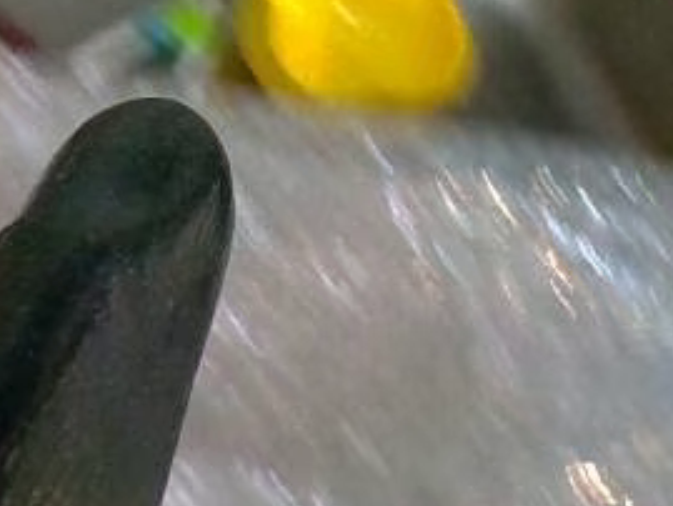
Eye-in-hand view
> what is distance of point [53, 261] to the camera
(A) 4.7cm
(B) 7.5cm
B
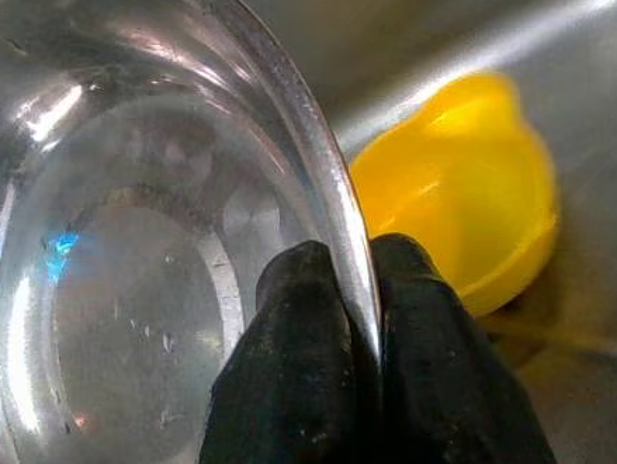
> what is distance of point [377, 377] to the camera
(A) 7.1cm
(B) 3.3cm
A
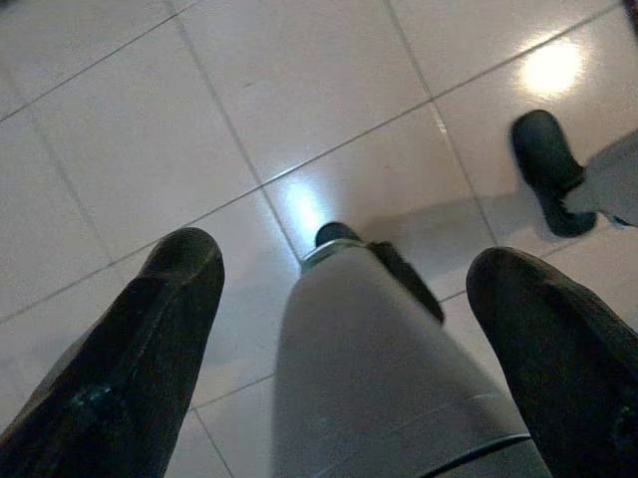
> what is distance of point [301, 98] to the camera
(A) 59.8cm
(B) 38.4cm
A
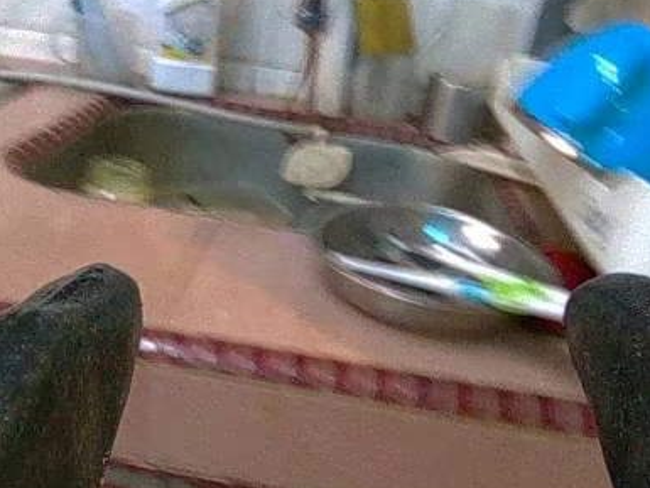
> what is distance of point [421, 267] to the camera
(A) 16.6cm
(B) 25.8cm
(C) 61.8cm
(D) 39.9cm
D
